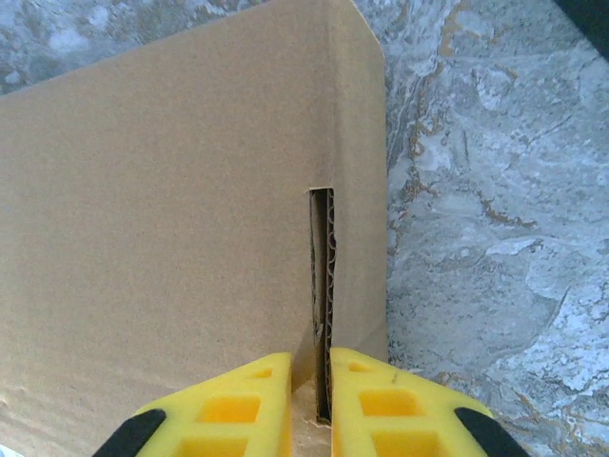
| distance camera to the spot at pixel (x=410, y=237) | 13.7 cm |
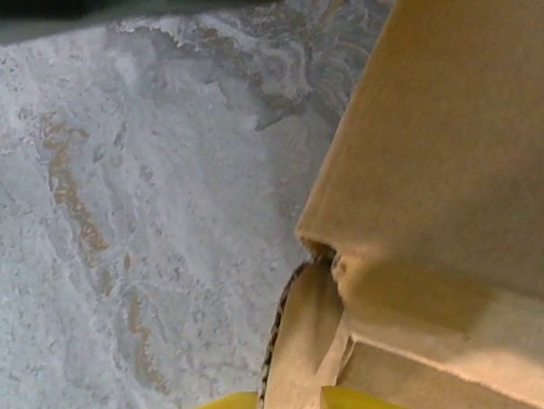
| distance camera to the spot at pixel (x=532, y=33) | 9.0 cm |
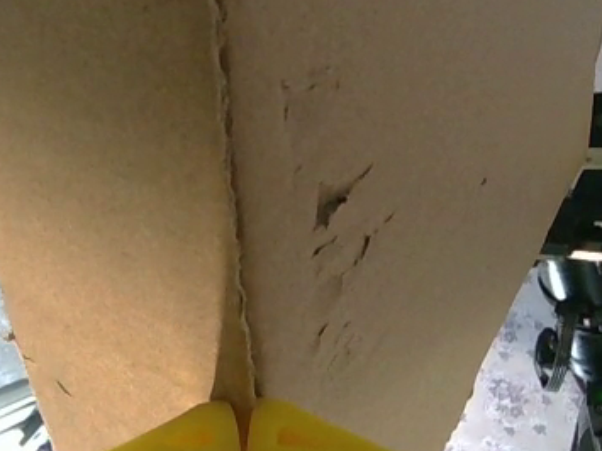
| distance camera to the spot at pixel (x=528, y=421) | 78.2 cm |
